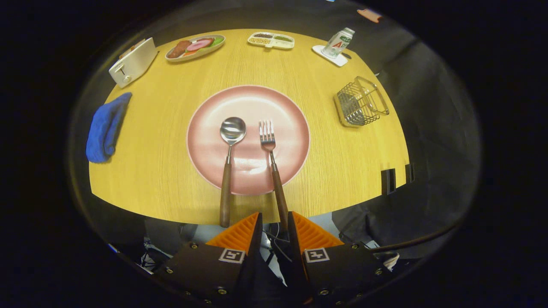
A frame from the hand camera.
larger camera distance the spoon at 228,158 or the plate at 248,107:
the plate
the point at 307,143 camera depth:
23.4 cm
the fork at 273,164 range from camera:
22.1 cm
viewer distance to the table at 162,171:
18.8 cm
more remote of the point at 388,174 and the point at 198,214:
the point at 388,174
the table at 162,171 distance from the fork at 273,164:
20.1 cm
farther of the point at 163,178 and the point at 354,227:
the point at 354,227
